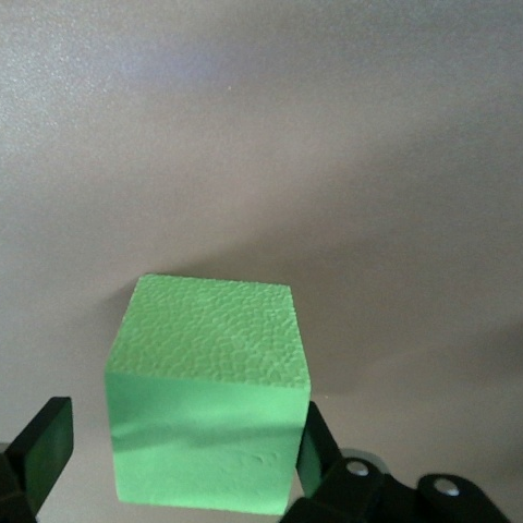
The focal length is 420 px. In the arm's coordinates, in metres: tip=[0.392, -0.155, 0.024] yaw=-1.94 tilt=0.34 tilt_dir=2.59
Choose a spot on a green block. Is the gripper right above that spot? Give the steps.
Green block: at (206, 404)
Spot straight below the gripper: (182, 425)
Gap right in the picture: about 0.012 m
Gap up in the picture: about 0.033 m
Picture right, in the arm's axes = (cos(yaw), sin(yaw)) = (cos(-1.94), sin(-1.94)) = (-0.361, -0.933)
Picture up, in the arm's axes = (-sin(yaw), cos(yaw)) = (0.933, -0.361)
Move = gap right * picture right + gap up * picture up = 0.012 * (-0.361, -0.933) + 0.033 * (0.933, -0.361) = (0.026, -0.023) m
Goal = tip + move = (0.392, -0.155) + (0.026, -0.023) = (0.418, -0.178) m
Distance to move = sqrt(0.026^2 + (-0.023)^2) = 0.035 m
Lined up (within 0.02 m)? 0.035 >= 0.02, so no
